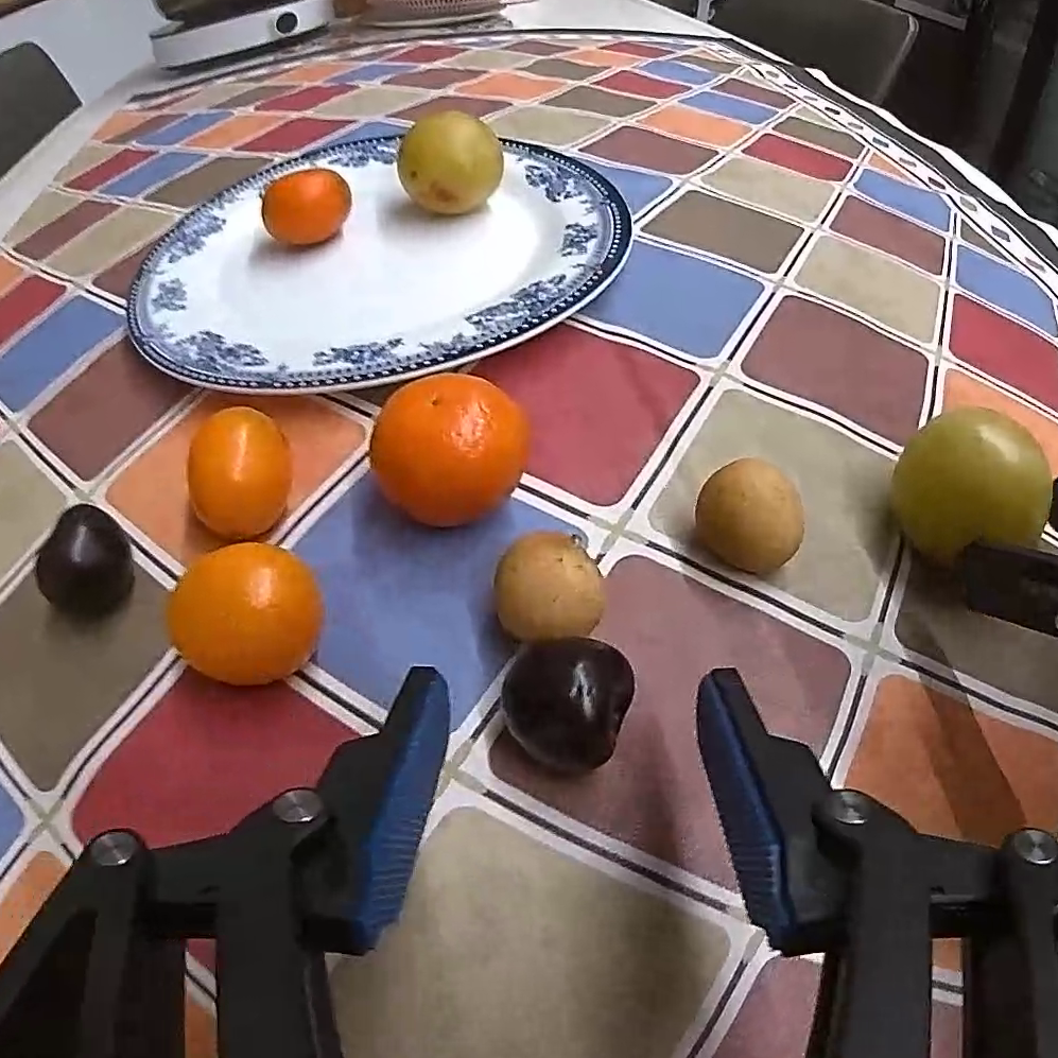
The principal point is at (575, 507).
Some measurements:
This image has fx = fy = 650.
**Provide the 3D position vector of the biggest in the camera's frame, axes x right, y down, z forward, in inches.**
(-1.1, -0.6, 5.8)

